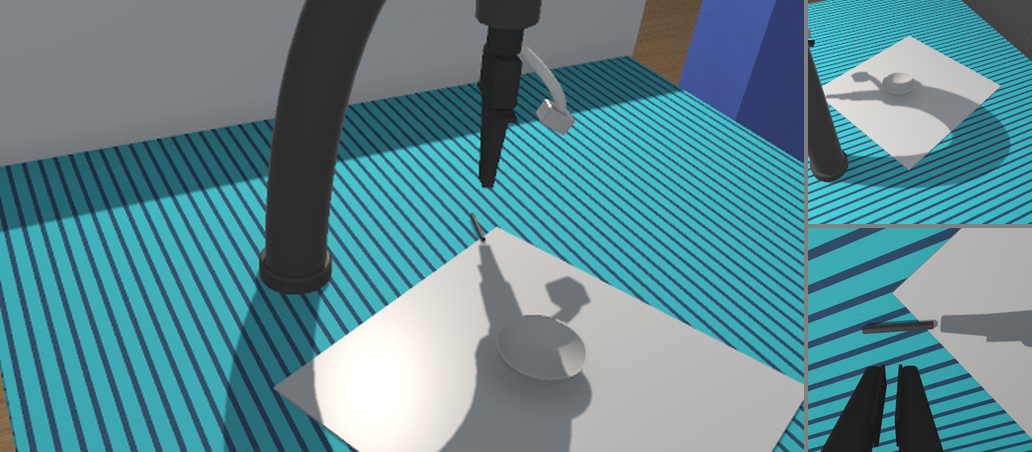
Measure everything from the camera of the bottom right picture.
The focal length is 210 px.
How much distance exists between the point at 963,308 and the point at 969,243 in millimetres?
48

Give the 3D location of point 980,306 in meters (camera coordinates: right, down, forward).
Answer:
(0.049, -0.027, 0.172)

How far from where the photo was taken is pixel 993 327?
18.3cm

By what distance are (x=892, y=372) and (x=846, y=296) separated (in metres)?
0.083

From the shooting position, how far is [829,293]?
15.8cm

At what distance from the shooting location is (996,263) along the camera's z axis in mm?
157

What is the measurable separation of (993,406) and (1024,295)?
0.124 meters

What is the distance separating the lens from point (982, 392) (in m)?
0.221

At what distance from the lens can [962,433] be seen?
9.81 inches

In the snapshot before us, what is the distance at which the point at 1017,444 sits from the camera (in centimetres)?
26.7

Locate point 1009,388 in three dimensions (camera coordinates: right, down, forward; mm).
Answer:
(91, 50, 218)

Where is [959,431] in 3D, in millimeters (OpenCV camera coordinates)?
(46, 108, 248)

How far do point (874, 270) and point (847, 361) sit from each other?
0.285 ft

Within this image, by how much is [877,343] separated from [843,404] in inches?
3.32

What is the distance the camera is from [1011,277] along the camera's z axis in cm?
16.4

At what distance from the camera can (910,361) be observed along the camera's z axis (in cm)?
19.5

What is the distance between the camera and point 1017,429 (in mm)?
253
